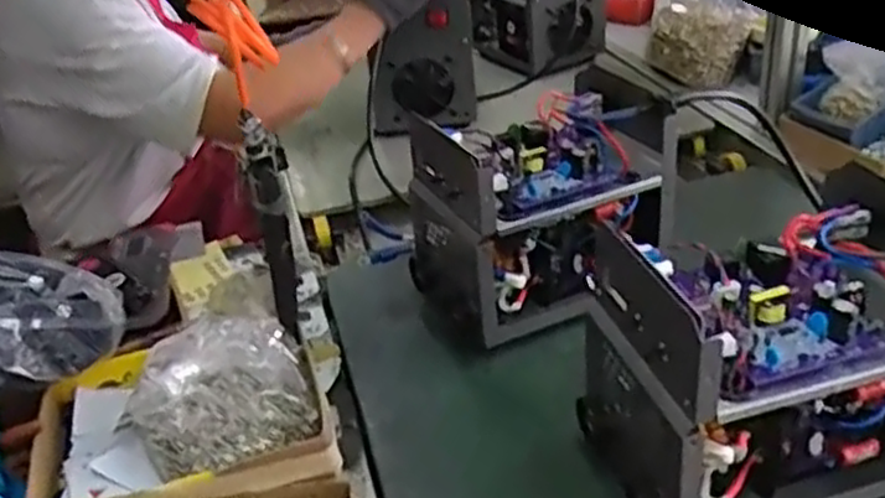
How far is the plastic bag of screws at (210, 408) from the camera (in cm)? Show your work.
Edge pixels: (131, 424), (303, 358)
Real size ≈ 14.5 cm
Size in the image = √((303 - 131)² + (424 - 358)²) = 184 px
Focal length ≈ 860 px
Depth = focal length · real size / size in the image = 860 · 14.5 / 184 = 67.8 cm
